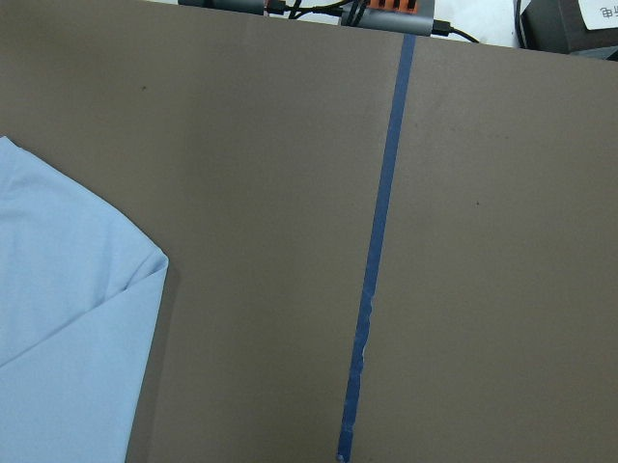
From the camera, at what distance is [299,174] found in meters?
0.37

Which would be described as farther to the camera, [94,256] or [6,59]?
[6,59]

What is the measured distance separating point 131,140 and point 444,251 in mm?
276

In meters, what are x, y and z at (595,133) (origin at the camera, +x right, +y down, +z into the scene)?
(0.234, -0.079, 0.365)

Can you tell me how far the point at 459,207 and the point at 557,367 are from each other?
0.472ft

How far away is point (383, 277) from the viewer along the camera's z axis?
35.6 centimetres

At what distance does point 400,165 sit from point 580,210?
5.83 inches

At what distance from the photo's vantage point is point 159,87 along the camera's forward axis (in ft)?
1.26

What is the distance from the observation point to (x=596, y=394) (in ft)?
1.11

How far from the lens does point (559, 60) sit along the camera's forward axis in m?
0.37

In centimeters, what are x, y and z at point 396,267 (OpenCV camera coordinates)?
(6.9, 3.0, 35.7)

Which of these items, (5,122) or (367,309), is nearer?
(367,309)

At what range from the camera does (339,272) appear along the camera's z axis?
358 millimetres

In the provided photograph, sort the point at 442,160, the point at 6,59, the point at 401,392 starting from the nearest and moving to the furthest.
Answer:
1. the point at 401,392
2. the point at 442,160
3. the point at 6,59

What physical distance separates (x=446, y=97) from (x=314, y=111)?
0.11 m

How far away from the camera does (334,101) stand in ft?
1.23

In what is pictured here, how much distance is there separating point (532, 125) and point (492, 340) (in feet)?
0.58

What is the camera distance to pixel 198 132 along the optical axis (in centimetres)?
37.7

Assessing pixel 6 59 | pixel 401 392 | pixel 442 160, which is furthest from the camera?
pixel 6 59

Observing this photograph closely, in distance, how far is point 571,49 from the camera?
413mm

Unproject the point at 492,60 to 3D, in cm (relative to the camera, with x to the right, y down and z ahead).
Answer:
(15.4, -14.3, 37.6)

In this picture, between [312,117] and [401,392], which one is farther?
[312,117]

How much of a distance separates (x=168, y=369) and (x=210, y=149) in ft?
0.60
